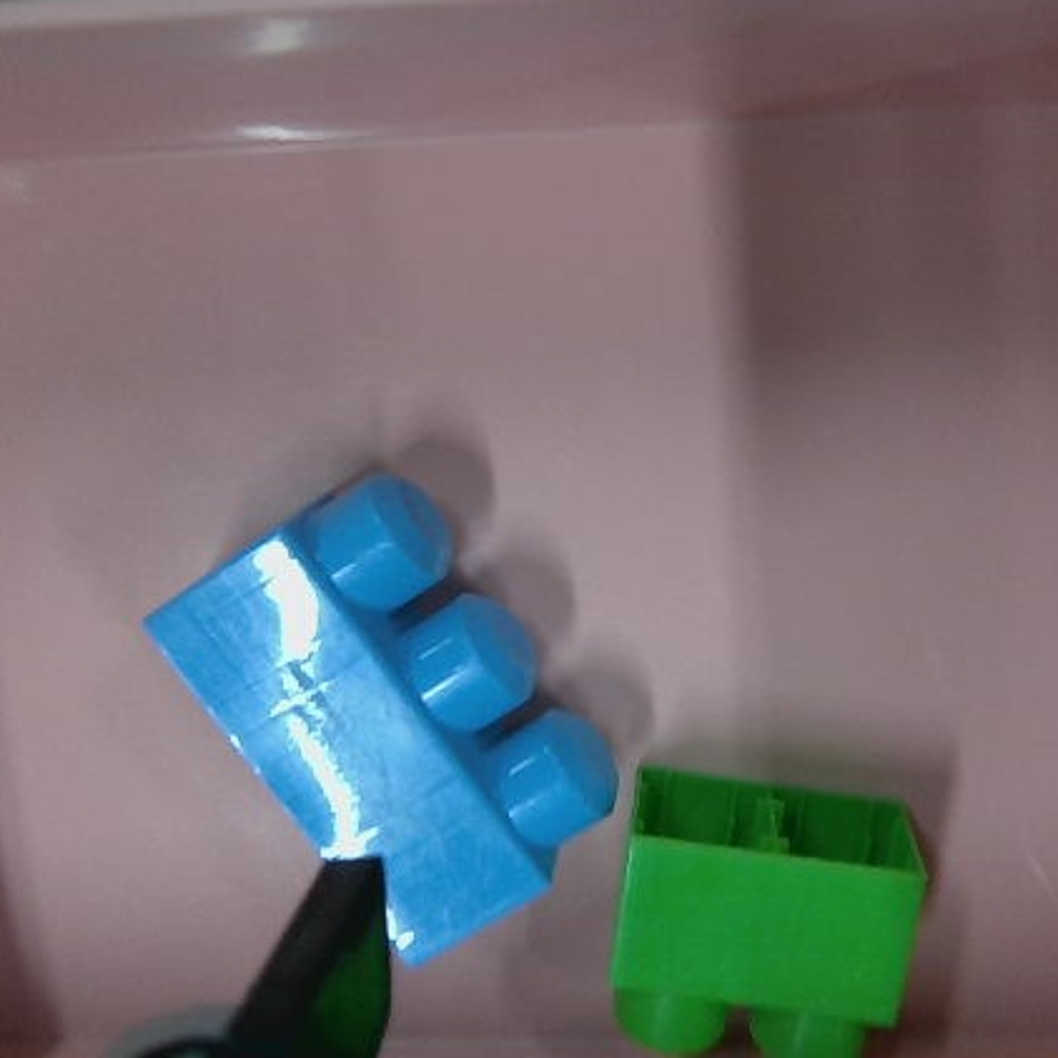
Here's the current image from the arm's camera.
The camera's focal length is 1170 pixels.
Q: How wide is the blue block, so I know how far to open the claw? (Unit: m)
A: 0.062 metres wide.
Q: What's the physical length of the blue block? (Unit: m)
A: 0.095 metres end to end.
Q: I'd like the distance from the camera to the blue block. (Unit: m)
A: Looks like 0.243 metres.
